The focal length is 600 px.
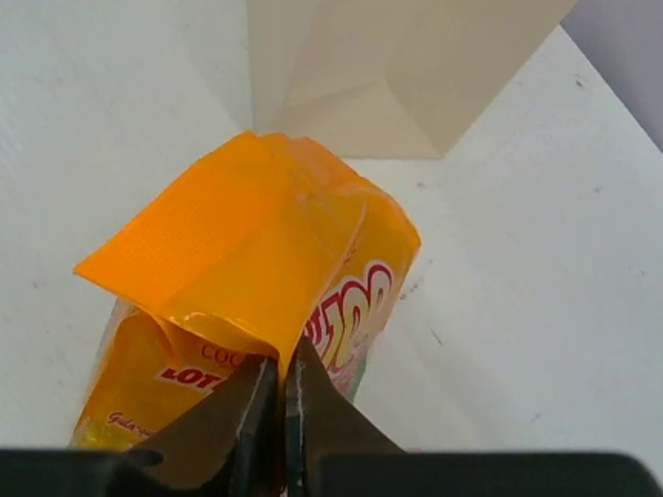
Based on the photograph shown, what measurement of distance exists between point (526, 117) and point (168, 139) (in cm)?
24.1

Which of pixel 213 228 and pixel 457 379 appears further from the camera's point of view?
pixel 457 379

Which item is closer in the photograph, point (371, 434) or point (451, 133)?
point (371, 434)

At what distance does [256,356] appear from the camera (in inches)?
4.89

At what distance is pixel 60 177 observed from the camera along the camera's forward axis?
1.059 feet

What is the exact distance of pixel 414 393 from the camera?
33.8cm

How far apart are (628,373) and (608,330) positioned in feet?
0.096

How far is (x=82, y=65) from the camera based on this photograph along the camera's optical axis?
34.7cm

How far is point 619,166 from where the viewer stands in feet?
1.411

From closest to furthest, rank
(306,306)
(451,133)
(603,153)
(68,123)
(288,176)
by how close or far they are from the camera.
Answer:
(306,306) → (288,176) → (68,123) → (451,133) → (603,153)

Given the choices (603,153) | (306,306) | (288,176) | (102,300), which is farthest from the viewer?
(603,153)

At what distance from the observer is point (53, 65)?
0.342m

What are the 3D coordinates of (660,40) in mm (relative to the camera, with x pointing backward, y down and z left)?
(-424, -141, -224)

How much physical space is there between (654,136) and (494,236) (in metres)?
0.167

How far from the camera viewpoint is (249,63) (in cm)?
37.6

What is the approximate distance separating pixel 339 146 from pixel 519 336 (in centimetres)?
15.7

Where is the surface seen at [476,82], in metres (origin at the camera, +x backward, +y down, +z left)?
(-0.307, -0.082, -0.072)

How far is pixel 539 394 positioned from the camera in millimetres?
358

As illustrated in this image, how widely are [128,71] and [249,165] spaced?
0.235 m

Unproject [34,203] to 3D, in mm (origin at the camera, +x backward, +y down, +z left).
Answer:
(-314, -24, 157)

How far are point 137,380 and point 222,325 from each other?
0.109ft

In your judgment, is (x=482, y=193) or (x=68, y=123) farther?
(x=482, y=193)

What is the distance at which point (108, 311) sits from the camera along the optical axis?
307 mm
